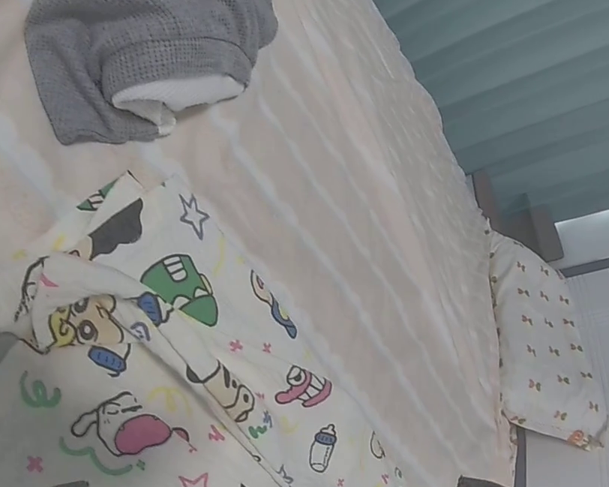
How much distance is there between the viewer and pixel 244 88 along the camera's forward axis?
326 millimetres

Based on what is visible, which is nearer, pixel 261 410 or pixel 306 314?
pixel 261 410

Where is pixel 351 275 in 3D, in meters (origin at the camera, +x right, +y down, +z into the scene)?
(0.047, 0.031, 0.392)

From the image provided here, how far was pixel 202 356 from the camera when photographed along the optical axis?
0.172 m

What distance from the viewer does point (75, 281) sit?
135 millimetres

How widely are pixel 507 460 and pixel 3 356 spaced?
106.5 centimetres

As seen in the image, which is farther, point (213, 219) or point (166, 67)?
point (213, 219)

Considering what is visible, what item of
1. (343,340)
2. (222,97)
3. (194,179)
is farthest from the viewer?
(343,340)

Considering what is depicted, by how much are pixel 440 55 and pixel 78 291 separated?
1507mm

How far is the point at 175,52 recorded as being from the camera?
0.194m

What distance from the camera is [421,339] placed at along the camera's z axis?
515mm

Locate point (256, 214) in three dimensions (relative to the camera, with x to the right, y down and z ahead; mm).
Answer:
(-37, -22, 299)

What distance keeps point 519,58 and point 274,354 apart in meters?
1.485

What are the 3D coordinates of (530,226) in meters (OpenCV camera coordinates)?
(0.984, -0.095, 1.586)

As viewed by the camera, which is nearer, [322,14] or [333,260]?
[333,260]

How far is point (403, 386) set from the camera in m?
0.432

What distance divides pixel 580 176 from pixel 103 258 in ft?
6.095

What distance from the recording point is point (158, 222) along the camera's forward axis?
0.198 m

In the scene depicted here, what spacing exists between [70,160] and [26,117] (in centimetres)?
3.3

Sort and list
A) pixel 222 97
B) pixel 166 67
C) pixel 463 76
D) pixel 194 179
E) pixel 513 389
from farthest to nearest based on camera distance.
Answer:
pixel 463 76 > pixel 513 389 > pixel 222 97 > pixel 194 179 > pixel 166 67

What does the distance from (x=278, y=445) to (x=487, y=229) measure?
1.302m

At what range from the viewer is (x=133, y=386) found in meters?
0.169

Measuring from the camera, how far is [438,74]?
4.542 ft
